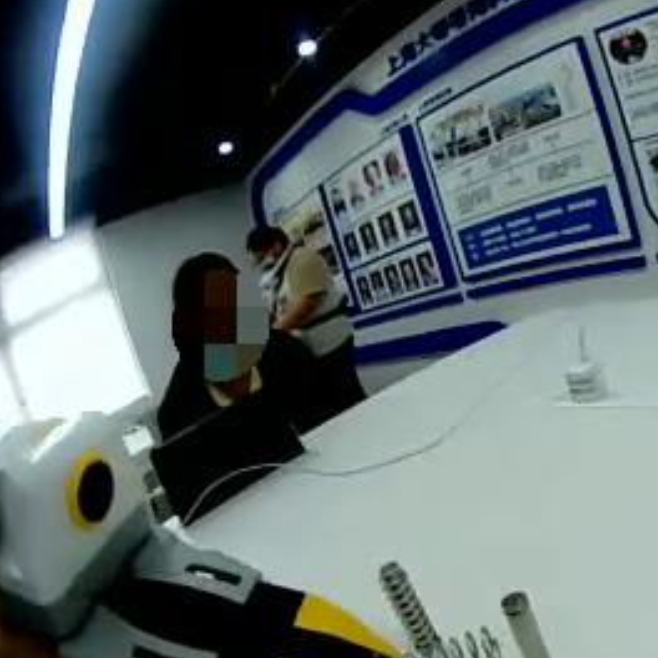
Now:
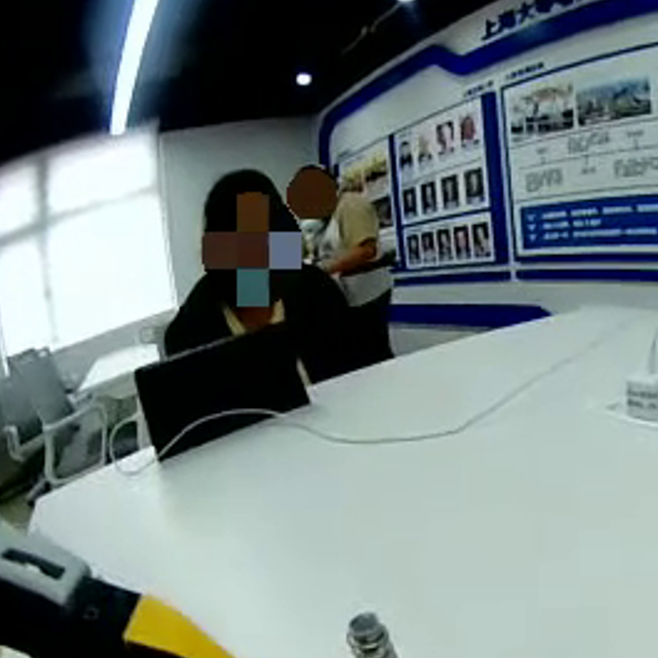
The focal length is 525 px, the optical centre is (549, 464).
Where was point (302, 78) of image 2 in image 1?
[225, 147]
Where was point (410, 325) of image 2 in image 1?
[376, 363]
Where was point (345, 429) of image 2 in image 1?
[340, 465]
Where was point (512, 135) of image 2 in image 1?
[435, 163]
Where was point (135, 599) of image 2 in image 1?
moved
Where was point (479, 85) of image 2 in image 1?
[395, 121]
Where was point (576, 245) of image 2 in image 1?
[518, 255]
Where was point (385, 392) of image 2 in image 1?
[365, 426]
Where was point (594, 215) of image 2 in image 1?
[528, 223]
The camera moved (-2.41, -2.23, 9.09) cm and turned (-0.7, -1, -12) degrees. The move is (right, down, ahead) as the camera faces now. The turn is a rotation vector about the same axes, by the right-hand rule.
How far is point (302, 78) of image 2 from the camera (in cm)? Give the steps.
Match in image 1: (225, 147)
Lens distortion: too large to triangulate
Depth ≈ 300.6 cm
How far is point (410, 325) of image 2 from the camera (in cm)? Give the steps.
Match in image 1: (376, 363)
Lens distortion: too large to triangulate
Depth ≈ 390.0 cm
